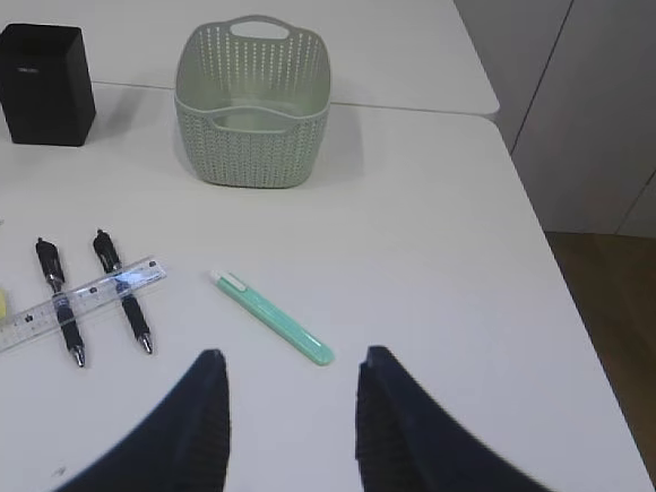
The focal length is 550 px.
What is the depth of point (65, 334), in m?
0.42
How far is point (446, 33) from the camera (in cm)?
89.4
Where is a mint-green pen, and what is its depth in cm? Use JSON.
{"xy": [273, 318], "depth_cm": 44.3}
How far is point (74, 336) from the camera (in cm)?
41.7
